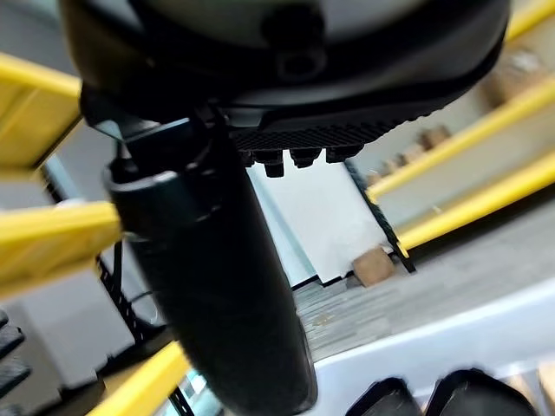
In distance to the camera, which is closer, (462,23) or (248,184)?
(462,23)

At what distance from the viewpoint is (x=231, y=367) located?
7.5cm

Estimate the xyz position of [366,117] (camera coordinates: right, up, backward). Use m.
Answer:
(0.021, 0.024, -0.062)

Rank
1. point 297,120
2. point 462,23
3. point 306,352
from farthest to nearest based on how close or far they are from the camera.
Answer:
point 306,352, point 297,120, point 462,23

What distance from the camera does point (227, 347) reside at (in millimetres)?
71

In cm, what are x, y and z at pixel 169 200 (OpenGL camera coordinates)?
(-2.3, 0.3, -5.6)

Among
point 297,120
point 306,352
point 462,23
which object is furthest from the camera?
point 306,352

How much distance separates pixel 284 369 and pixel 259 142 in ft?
0.224

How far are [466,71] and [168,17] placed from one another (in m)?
0.057

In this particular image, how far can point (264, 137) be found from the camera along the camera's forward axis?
0.243 feet

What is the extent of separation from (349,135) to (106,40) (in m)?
0.057

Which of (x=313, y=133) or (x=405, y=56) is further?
(x=313, y=133)

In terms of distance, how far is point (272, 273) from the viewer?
2.76 inches

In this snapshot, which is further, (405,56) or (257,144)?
(257,144)

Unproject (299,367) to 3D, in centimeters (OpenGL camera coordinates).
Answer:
(0.6, -4.7, -8.0)

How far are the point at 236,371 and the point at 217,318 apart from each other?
21 mm

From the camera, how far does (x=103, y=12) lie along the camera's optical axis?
0.044 metres

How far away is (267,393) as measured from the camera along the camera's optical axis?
0.267ft

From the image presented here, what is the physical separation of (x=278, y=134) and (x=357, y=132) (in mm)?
21

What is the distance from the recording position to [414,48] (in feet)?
0.155

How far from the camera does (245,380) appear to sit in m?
0.078

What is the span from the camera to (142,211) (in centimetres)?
5.6
